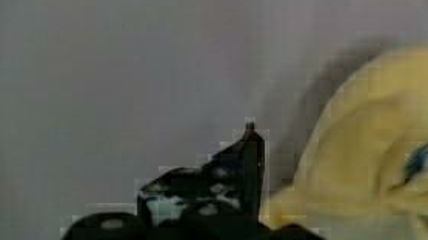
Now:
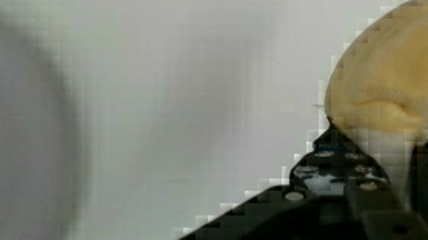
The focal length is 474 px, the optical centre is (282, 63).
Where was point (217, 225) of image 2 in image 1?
on the gripper
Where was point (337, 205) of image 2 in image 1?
on the gripper
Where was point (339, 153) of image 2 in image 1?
on the gripper
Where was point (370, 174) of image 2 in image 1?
on the gripper
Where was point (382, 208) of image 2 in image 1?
on the gripper
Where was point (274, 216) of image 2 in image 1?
on the gripper
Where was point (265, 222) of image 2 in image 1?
on the gripper
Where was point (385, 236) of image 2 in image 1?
on the gripper
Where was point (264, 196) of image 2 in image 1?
on the gripper
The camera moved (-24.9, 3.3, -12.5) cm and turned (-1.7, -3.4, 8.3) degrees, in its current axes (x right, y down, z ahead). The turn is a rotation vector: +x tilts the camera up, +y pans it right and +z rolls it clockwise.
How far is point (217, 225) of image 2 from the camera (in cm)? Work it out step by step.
In image 1: it moves with the camera, so can't triangulate
Estimated depth ≈ 9.8 cm
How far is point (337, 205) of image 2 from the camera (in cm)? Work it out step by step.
In image 1: it moves with the camera, so can't triangulate
Estimated depth ≈ 10.8 cm
